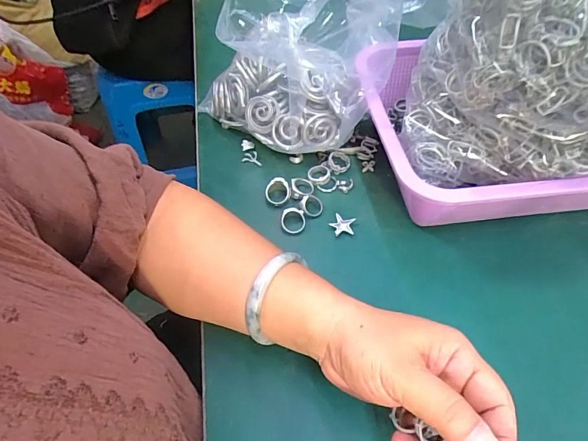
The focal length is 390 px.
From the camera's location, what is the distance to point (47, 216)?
222 millimetres

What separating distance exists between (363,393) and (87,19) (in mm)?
856

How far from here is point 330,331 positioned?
0.775 ft

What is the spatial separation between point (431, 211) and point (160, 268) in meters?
0.22

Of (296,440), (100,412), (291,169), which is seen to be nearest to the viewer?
(100,412)

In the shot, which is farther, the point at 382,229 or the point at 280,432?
the point at 382,229

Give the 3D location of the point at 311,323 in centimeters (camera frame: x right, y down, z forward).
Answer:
(1.1, 6.5, 24.5)

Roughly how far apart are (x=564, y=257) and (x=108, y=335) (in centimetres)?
37.4

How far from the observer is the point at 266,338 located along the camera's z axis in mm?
274

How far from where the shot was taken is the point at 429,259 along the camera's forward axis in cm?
34.9

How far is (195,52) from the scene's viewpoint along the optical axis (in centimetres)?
54.7

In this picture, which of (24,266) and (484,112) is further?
(484,112)

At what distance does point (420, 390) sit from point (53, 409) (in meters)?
0.17

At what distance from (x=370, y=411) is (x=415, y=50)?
0.35 meters

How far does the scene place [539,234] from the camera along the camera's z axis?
0.36m

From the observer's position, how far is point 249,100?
0.40 m

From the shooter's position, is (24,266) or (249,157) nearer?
(24,266)

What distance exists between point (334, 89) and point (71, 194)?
0.25 m

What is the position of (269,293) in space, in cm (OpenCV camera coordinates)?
(-1.6, 4.9, 26.0)

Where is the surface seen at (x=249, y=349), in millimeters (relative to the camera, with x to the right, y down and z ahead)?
(-35, 101, 304)

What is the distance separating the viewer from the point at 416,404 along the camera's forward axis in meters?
0.20

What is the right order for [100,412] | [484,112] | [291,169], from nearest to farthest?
1. [100,412]
2. [484,112]
3. [291,169]

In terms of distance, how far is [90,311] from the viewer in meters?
0.21
